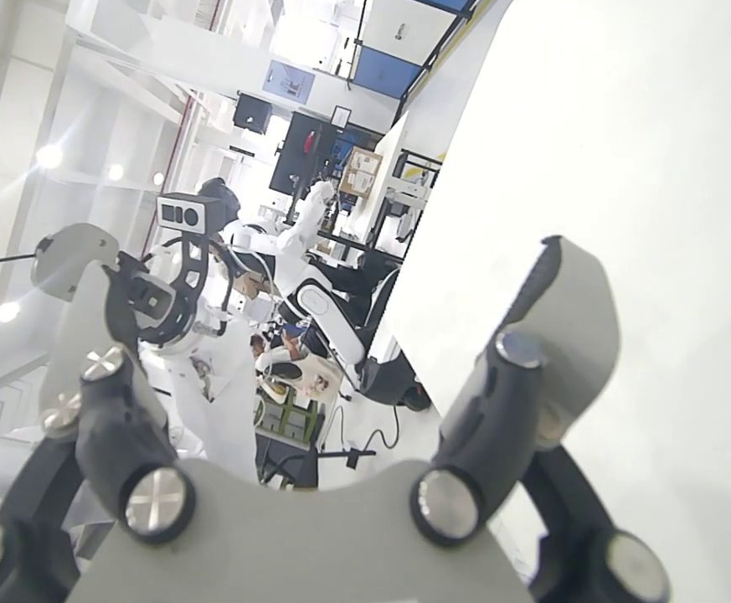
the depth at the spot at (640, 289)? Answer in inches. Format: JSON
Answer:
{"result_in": 8.9}
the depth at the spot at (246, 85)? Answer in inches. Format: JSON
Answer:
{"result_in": 133.4}
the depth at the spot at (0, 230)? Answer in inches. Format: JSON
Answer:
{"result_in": 104.2}
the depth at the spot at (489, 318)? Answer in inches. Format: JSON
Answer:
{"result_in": 15.0}
